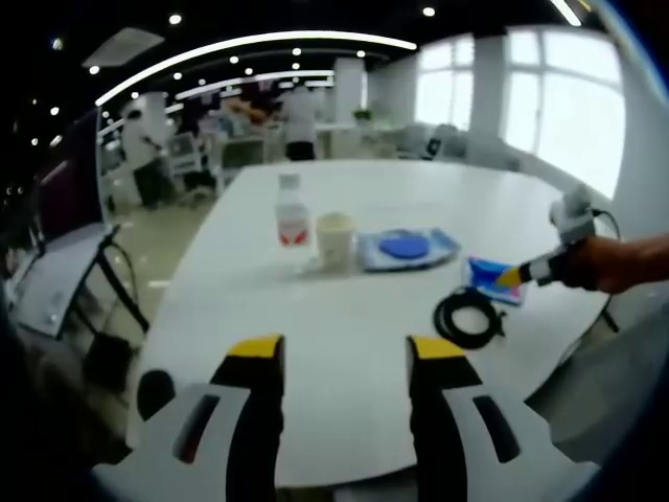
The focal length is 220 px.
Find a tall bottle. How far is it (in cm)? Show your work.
Location: (294, 224)
Endpoints: (276, 210), (307, 210)
Size in the image = 307 - 276 = 31 px
Real size ≈ 4.7 cm
Depth = focal length × real size / size in the image = 220 × 4.7 / 31 = 33.4 cm
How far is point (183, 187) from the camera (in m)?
2.514
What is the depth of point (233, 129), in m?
1.367
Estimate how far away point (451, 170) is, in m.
1.078
